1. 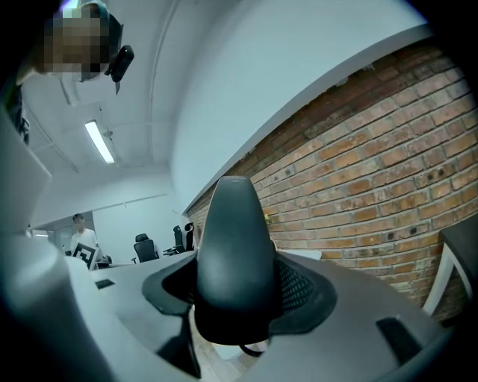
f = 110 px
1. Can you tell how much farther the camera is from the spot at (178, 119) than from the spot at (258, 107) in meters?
1.05
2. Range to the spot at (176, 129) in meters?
1.67
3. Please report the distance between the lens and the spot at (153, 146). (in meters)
2.17
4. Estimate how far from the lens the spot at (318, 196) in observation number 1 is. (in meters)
0.45
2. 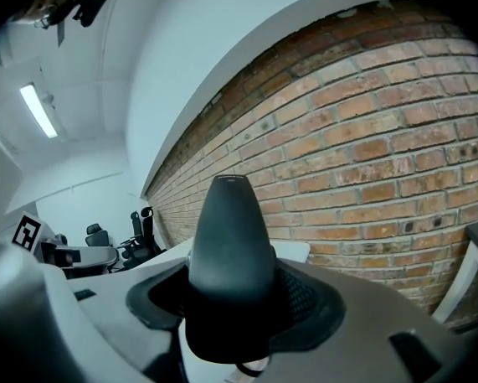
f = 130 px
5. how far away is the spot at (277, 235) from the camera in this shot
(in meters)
0.49
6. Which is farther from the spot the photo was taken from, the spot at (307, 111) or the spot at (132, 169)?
spot at (132, 169)
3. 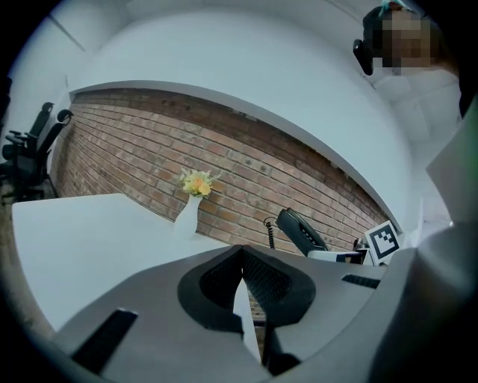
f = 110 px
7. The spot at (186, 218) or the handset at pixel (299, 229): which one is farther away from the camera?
spot at (186, 218)
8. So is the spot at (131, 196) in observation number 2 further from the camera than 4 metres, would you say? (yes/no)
no
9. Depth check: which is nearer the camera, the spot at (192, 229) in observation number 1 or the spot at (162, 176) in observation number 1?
spot at (192, 229) in observation number 1
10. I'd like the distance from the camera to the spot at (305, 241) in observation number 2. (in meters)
0.41
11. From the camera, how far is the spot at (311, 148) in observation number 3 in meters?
0.59
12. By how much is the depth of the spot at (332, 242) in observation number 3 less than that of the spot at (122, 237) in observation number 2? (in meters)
1.33
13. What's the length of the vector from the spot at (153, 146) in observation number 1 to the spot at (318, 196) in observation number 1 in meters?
3.12
